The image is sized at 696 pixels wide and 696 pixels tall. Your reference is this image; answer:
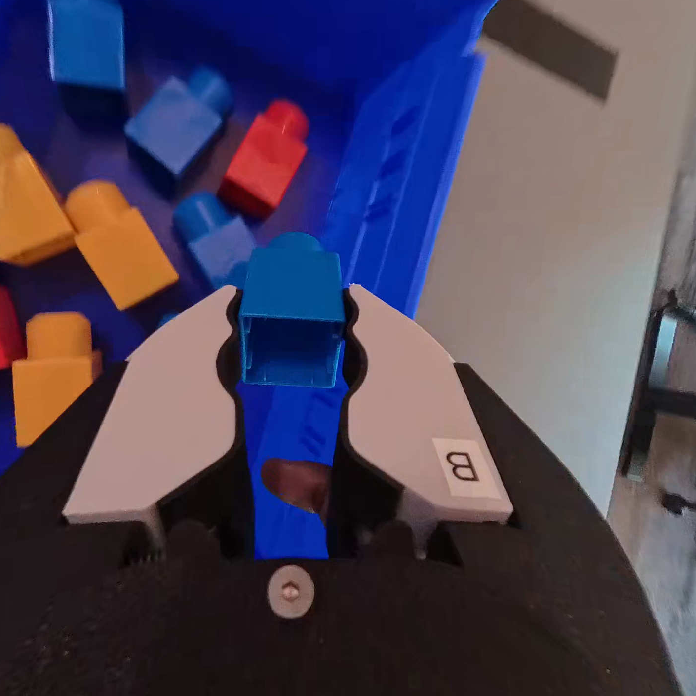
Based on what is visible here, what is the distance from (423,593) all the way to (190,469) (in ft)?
0.132

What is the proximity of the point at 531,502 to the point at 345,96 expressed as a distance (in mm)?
252

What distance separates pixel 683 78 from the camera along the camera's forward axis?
14.77 inches

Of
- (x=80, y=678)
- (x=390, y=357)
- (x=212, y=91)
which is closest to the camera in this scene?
(x=80, y=678)

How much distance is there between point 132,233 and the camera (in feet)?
0.556

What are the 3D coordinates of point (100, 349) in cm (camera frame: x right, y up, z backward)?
(-13.2, 0.0, -19.7)

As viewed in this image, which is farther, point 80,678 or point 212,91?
point 212,91

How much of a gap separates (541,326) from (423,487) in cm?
29.6

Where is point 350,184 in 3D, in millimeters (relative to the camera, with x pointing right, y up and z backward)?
(1, 96, -227)

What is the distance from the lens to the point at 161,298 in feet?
0.683

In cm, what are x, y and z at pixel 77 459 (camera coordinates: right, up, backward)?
(-4.8, -2.0, -6.6)

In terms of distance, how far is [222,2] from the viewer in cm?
18.7

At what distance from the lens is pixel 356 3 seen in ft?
0.588

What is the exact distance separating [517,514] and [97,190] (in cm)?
19.7

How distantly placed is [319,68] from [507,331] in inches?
8.80

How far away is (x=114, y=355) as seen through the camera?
0.201 m

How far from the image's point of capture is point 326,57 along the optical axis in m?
0.213

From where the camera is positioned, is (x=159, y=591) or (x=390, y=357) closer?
(x=159, y=591)

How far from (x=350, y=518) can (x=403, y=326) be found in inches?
1.93

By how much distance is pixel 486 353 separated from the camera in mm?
310

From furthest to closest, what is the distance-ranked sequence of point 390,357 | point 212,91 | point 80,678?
1. point 212,91
2. point 390,357
3. point 80,678

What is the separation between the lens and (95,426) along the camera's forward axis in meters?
0.072
